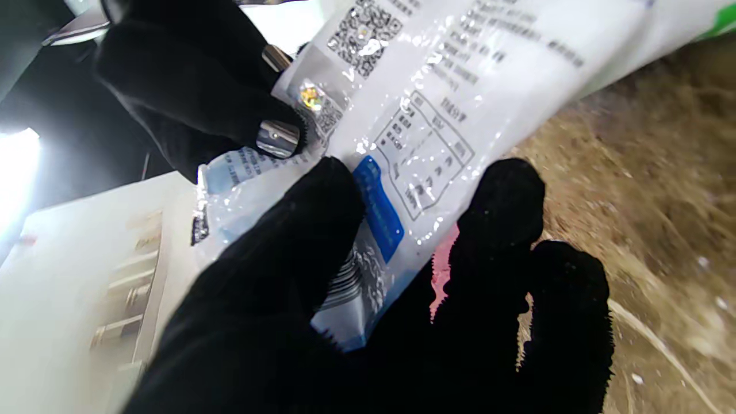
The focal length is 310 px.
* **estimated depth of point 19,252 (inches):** 40.9
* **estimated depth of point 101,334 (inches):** 31.2
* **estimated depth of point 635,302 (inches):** 4.7
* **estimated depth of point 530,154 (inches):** 6.1
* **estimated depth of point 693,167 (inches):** 3.4
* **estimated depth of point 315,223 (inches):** 3.0
